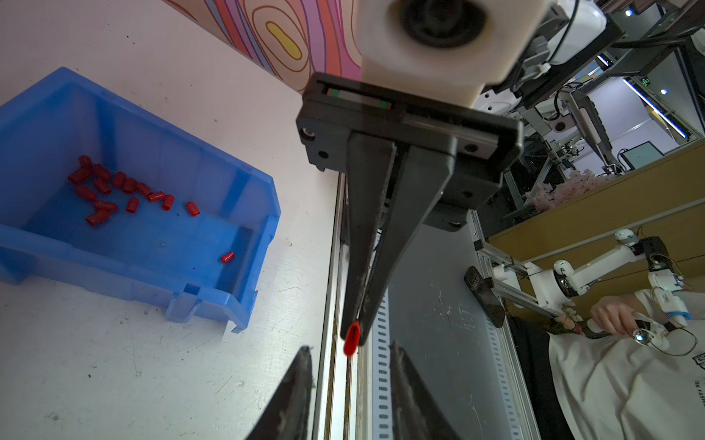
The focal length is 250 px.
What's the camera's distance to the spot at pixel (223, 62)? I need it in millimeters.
502 mm, roughly.
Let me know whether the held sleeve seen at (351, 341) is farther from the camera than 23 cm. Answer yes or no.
No.
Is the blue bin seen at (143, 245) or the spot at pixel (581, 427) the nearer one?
Should be the blue bin seen at (143, 245).
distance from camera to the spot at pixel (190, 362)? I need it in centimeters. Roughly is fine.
28 cm from the camera.
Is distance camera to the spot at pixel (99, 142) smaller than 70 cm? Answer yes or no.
Yes.
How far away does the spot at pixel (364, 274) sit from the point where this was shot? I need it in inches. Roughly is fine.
That's 4 in.
